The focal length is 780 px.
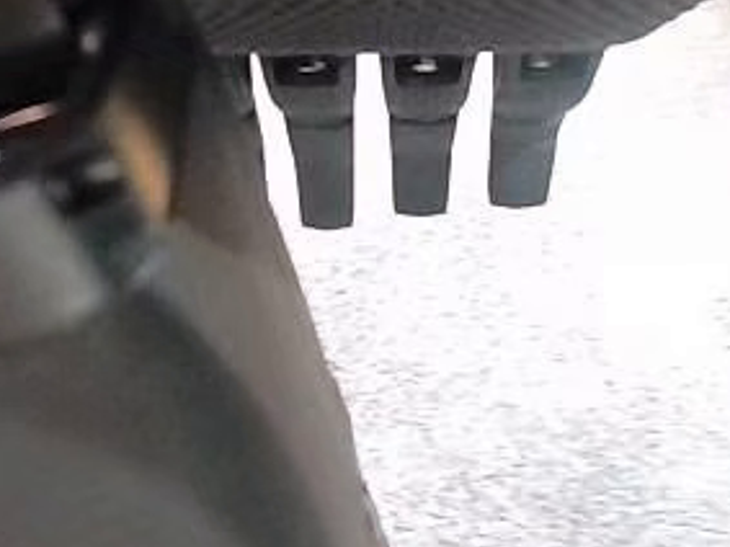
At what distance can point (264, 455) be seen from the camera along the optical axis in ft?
0.216

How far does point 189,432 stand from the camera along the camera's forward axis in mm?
61

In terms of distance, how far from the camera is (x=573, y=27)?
0.079m

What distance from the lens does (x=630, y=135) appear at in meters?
0.613

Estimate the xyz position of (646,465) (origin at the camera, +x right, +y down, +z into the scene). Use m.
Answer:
(0.200, 0.136, 0.556)

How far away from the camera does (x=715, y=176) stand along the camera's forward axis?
0.625m

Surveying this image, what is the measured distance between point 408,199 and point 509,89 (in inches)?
1.45

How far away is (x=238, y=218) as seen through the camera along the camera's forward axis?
64mm

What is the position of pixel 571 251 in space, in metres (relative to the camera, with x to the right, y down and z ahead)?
(0.153, -0.017, 0.576)

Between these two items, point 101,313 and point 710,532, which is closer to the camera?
point 101,313

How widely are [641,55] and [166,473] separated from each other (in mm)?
649

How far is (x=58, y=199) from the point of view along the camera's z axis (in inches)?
1.97

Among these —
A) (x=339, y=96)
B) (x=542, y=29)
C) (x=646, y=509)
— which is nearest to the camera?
(x=542, y=29)

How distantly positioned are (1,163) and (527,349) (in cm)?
52.5

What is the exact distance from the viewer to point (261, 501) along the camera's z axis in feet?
0.220

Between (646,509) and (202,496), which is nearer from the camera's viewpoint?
(202,496)

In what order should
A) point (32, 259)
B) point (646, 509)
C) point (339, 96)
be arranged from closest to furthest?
point (32, 259), point (339, 96), point (646, 509)

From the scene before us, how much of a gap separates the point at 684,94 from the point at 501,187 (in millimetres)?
558

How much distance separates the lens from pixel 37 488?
0.060 metres

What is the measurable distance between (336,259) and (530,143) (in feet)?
1.306

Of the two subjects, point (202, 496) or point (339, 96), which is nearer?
point (202, 496)

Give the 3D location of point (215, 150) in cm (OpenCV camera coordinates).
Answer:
(-1.2, -1.0, 6.3)

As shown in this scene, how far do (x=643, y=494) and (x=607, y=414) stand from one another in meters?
0.060
